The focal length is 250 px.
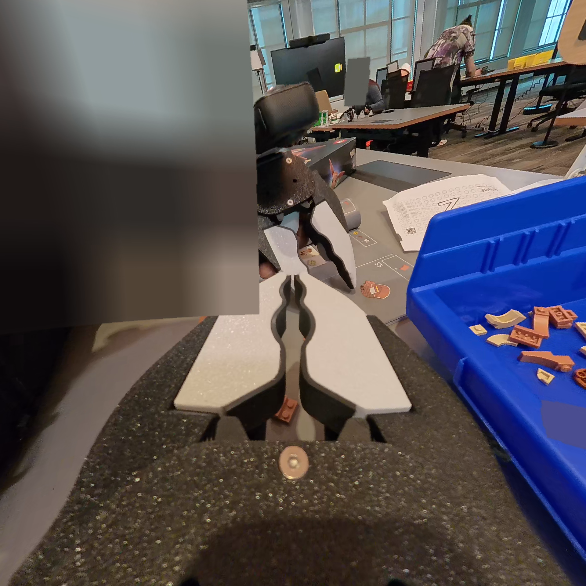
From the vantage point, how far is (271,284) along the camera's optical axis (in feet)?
0.37

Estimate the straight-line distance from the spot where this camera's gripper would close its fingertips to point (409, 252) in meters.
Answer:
0.22

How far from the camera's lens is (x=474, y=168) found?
0.49 m

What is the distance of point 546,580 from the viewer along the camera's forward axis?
0.130ft

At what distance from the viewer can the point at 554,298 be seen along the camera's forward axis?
19.5cm

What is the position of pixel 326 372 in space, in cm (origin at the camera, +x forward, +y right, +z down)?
(7.3, 1.0, 2.4)

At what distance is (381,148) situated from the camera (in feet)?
8.17

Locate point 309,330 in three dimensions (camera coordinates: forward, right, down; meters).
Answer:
(0.096, 0.006, 0.015)

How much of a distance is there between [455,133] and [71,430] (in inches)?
231.84

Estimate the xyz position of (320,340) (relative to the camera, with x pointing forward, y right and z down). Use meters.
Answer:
(0.084, 0.009, 0.016)

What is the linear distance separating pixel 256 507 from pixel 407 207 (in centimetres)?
40.5

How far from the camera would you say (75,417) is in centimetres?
21.3

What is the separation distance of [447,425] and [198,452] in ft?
0.19

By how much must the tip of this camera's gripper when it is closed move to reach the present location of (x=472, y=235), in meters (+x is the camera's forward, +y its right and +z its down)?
(0.017, 0.118, -0.028)

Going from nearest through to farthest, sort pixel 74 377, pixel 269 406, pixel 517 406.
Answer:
pixel 269 406 → pixel 517 406 → pixel 74 377

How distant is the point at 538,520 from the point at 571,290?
168 millimetres

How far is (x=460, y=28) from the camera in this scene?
2872 mm

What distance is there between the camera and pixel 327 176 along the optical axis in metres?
0.53

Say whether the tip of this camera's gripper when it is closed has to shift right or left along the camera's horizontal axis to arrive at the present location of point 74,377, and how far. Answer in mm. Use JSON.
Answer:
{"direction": "left", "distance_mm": 224}

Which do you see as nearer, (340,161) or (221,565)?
(221,565)

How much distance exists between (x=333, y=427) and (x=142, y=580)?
50 millimetres

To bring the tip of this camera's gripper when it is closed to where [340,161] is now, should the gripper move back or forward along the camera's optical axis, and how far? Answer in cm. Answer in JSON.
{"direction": "forward", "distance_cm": 41.7}

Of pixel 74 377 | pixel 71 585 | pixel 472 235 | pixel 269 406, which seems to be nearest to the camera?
pixel 71 585

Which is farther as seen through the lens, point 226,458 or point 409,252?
point 409,252

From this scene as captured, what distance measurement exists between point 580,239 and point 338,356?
0.21 metres

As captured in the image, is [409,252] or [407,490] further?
[409,252]

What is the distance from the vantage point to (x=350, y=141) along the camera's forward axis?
0.58 meters
